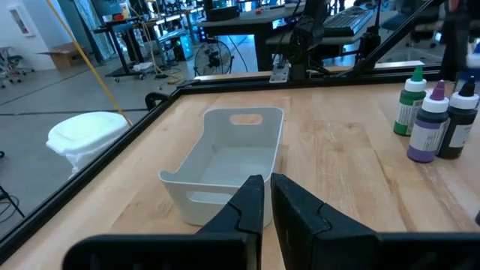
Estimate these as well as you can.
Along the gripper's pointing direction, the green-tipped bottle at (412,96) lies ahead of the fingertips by 294 millimetres.
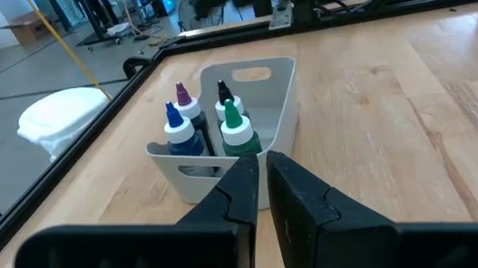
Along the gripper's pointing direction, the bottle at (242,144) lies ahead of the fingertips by 142 millimetres.
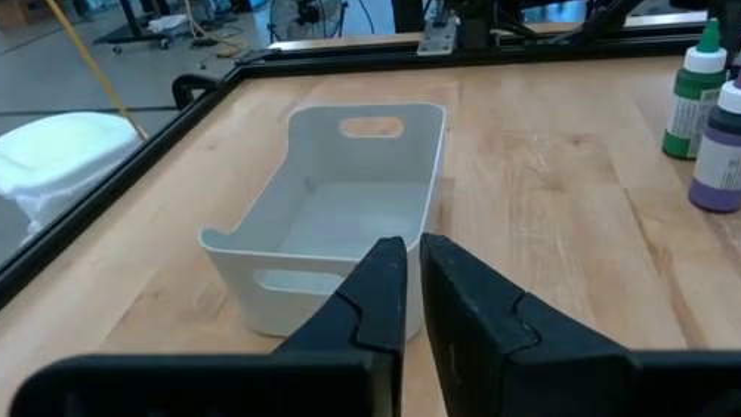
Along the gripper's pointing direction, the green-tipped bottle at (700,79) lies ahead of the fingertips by 293 millimetres.
